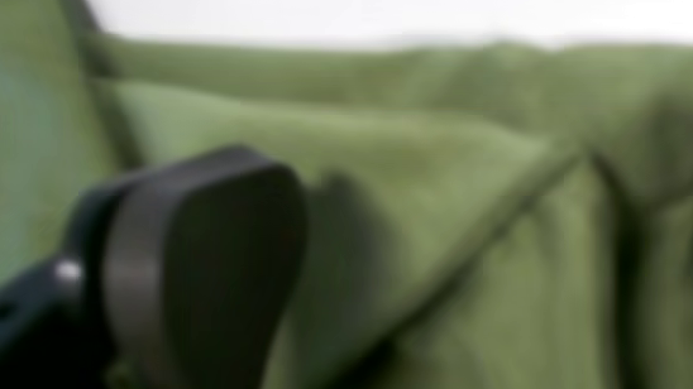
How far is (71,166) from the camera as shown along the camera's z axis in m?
0.162

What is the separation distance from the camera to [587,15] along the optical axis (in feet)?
0.461

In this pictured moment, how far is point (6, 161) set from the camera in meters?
0.173

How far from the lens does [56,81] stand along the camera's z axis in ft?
0.555

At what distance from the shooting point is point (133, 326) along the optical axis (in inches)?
3.00

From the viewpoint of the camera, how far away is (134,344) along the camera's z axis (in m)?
0.077

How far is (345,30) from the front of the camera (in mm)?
177

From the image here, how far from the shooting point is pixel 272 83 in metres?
0.160

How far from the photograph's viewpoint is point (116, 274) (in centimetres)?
7.7
